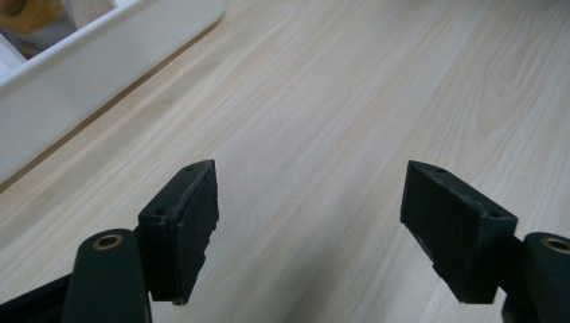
Given pixel column 149, row 217 and pixel column 313, row 54, the farther one from the lens is pixel column 313, row 54.
In camera coordinates, pixel column 74, row 22 has a depth of 16 cm.
Measured from the camera, the closer of pixel column 222, row 148 and pixel column 409, row 260 is pixel column 409, row 260.
The distance between the lens and pixel column 565, row 139 is 17 cm.
